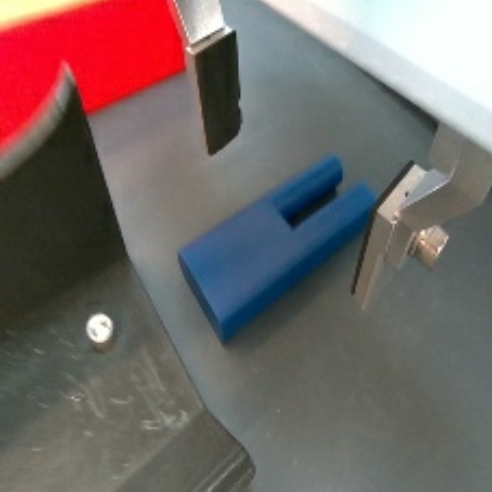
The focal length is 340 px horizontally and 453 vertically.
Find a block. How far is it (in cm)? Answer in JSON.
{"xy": [239, 267], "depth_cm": 15.3}
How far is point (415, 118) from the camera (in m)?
0.245
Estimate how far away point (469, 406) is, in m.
0.146
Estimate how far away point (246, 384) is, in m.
0.144
